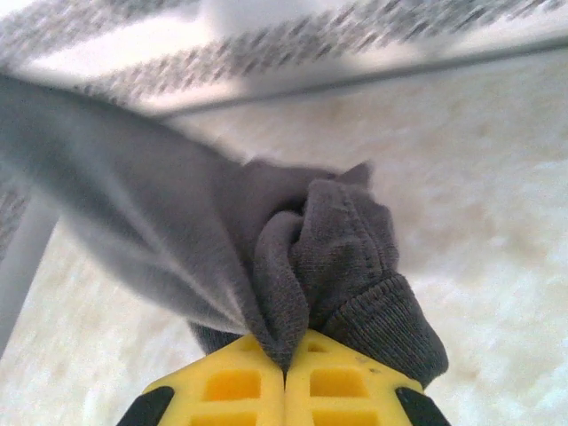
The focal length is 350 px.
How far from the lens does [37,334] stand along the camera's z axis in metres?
0.580

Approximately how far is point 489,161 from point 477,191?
37 mm

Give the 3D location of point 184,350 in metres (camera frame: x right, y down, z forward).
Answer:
(-0.129, 0.172, 0.449)

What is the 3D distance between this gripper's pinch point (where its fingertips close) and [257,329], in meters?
0.017

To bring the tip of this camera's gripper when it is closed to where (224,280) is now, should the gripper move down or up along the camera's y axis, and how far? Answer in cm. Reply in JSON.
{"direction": "up", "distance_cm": 1.8}

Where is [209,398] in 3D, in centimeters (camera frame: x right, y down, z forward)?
(-1.4, 3.5, 6.6)

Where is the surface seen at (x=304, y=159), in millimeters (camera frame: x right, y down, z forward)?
(28, -79, 481)

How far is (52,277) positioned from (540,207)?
0.733m

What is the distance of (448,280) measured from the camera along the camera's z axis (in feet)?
1.145

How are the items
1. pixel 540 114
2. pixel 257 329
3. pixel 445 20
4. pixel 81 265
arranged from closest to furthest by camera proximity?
pixel 257 329
pixel 540 114
pixel 445 20
pixel 81 265

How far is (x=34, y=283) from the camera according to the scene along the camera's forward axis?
637 mm

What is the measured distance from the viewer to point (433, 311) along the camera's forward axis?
34.3 centimetres

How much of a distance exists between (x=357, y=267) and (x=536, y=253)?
313 millimetres

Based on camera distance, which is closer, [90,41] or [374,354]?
[374,354]

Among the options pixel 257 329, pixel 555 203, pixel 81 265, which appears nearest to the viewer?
pixel 257 329

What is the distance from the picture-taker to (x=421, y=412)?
0.055 m

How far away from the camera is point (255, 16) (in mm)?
442

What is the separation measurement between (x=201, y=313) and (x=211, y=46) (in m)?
0.476

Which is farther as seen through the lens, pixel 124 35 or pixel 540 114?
pixel 124 35

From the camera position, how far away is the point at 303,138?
495mm

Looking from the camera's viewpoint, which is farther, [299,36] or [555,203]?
[299,36]

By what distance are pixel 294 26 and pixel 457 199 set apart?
29.5 cm

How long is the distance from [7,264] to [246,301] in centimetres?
76.4

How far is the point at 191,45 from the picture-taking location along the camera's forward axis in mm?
506

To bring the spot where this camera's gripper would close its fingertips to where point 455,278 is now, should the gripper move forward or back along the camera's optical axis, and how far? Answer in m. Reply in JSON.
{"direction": "forward", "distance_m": 0.253}

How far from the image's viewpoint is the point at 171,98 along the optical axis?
2.072 ft

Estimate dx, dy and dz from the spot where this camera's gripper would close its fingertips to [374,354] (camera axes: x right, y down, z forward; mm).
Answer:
(24, 2, 0)
